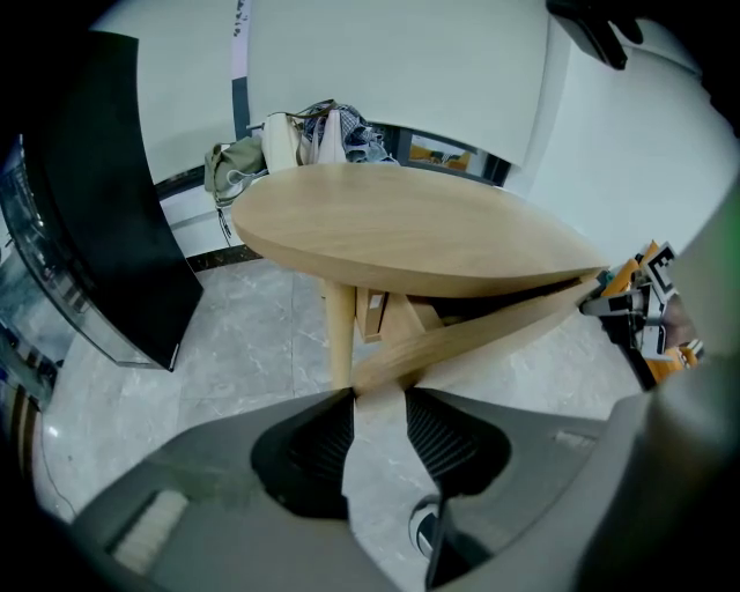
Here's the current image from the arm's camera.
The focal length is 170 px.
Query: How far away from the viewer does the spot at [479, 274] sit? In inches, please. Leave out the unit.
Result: 3.2
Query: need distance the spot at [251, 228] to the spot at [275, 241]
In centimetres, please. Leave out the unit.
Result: 3.1
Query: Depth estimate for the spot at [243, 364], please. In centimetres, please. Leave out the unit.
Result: 43.6
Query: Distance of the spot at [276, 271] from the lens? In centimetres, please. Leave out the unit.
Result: 73.0
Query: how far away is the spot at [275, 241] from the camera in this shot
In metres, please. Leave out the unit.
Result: 0.085
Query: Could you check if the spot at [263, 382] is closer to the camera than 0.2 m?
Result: no
